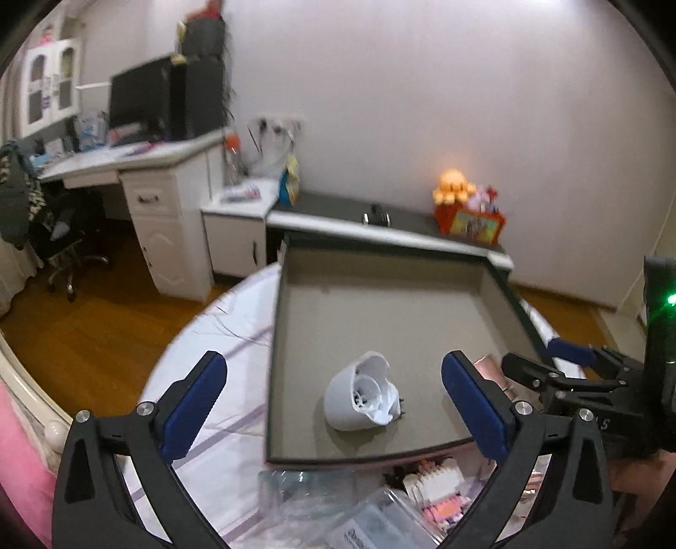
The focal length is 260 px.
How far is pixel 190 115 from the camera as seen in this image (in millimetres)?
788

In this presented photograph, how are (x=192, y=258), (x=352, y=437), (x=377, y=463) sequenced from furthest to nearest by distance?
(x=192, y=258)
(x=352, y=437)
(x=377, y=463)

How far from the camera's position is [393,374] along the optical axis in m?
0.23

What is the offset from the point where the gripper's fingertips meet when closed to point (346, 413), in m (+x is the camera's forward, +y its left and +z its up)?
(0.028, -0.010, -0.057)

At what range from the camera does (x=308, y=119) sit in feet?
3.51

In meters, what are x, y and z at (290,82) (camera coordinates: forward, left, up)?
(0.951, 0.196, 0.913)

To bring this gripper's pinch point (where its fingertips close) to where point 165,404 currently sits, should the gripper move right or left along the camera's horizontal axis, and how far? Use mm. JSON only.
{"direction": "left", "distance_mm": 53}

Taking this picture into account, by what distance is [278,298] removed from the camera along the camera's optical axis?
8.57 inches

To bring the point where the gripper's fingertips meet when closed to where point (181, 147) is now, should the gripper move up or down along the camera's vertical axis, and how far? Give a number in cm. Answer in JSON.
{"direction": "up", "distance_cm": 52.8}

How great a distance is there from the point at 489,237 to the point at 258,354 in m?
1.27

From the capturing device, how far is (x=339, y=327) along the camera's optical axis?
10.63 inches

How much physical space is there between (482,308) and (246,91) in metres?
1.32

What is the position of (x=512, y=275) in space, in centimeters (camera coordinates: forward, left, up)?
(150.1, -125.5, 2.0)

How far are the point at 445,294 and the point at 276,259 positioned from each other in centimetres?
92.7

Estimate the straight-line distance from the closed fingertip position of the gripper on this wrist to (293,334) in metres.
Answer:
0.13

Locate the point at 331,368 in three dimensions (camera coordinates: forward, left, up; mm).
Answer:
(232, 0, -84)

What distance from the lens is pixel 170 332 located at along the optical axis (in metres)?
1.01

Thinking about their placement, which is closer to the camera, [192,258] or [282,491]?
[282,491]

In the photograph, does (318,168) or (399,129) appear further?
(318,168)

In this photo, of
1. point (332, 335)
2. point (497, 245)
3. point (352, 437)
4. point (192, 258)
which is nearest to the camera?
point (352, 437)

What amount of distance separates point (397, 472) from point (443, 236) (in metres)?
1.13

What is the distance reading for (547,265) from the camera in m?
1.40

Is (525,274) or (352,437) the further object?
(525,274)

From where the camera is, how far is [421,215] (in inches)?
49.66

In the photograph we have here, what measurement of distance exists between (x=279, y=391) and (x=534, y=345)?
27.3cm

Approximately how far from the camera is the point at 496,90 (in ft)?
2.72

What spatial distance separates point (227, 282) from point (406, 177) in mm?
1059
